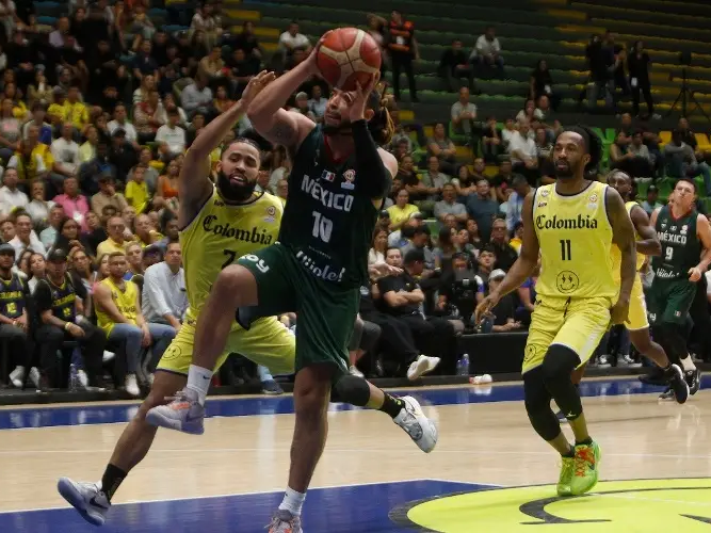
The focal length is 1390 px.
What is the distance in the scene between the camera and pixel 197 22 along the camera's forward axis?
2038cm

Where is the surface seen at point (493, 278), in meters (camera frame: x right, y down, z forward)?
(1.62, 0.14, 16.43)

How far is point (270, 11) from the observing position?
78.5 feet

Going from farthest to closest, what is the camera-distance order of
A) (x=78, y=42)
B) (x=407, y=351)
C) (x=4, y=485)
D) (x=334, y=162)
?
(x=78, y=42)
(x=407, y=351)
(x=4, y=485)
(x=334, y=162)

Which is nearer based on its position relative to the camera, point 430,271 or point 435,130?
point 430,271

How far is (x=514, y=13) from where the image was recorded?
27709 millimetres

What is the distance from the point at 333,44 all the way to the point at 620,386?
36.0 feet

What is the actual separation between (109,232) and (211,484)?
735 centimetres

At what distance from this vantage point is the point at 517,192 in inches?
778

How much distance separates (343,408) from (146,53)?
7.90 meters

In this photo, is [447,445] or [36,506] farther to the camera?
[447,445]

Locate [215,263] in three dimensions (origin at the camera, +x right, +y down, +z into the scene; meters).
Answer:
(-0.69, -0.01, 6.83)

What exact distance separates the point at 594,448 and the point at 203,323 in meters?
2.52

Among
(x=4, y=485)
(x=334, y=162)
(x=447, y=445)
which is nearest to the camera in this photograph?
(x=334, y=162)

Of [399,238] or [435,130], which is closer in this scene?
[399,238]

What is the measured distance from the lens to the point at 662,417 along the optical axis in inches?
478

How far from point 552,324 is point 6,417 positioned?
596 centimetres

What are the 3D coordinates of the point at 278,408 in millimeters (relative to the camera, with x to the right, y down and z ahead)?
(-710, 1317, 12876)

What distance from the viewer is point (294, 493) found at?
5.88m

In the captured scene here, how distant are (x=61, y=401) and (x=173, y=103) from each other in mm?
5540

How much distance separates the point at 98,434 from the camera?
419 inches

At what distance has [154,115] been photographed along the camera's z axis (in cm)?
1811

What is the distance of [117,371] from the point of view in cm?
1403
